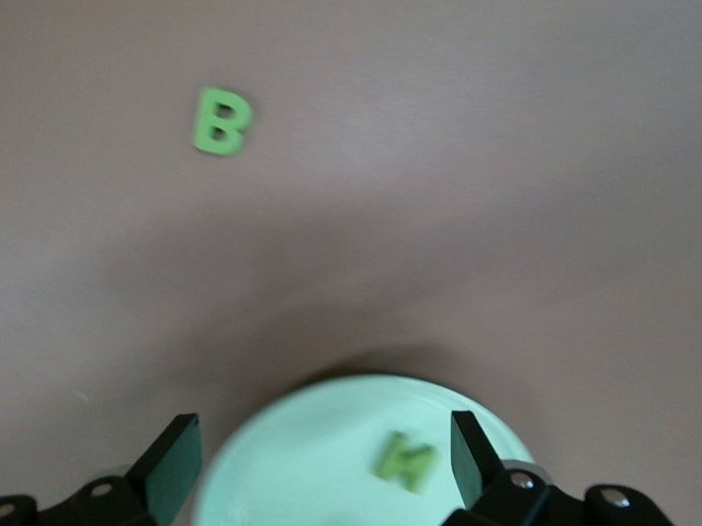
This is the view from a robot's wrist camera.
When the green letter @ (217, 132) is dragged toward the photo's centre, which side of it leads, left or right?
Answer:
right
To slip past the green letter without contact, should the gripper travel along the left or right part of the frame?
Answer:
right
